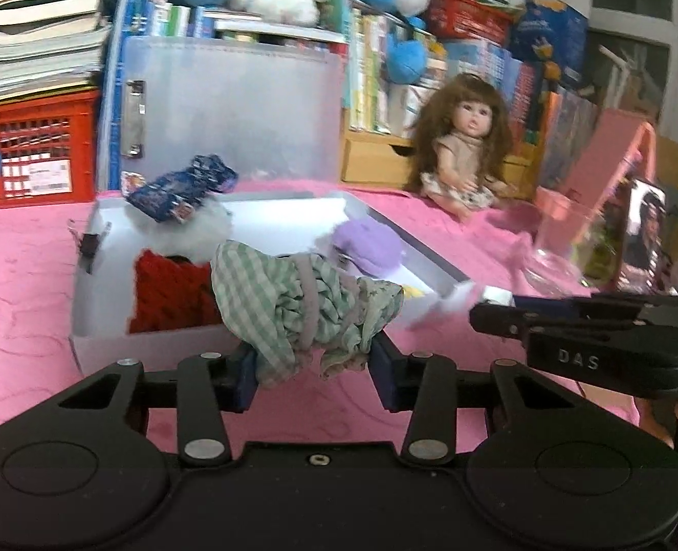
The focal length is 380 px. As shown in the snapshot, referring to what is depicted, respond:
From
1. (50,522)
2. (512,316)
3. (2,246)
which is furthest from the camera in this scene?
(2,246)

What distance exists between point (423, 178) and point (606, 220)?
11.95 inches

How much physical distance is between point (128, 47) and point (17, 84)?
0.150 meters

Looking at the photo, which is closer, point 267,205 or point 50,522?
point 50,522

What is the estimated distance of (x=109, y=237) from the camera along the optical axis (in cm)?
32.2

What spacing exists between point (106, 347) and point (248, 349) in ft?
0.382

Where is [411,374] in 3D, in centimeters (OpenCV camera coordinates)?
(2.1, 2.9, 10.9)

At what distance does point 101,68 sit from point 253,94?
0.702ft

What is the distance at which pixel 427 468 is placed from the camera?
59mm

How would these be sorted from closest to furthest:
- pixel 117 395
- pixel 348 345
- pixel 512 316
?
pixel 117 395 < pixel 348 345 < pixel 512 316

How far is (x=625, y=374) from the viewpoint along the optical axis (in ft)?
0.422

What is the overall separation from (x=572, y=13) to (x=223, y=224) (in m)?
0.920

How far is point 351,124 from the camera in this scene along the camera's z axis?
0.630 m

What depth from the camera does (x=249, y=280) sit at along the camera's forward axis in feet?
0.415

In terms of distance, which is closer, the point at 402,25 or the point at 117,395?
the point at 117,395

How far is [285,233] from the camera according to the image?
0.398 metres

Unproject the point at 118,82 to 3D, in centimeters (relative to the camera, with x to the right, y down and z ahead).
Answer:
(-27.3, -23.7, 37.3)

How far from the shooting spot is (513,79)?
711mm

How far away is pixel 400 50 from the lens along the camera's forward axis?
0.567 meters

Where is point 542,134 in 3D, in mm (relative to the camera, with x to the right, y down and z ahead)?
(482, -318, 759)

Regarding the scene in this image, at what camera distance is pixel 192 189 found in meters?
0.310

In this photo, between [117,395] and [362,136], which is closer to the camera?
[117,395]

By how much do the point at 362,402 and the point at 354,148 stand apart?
0.465 metres
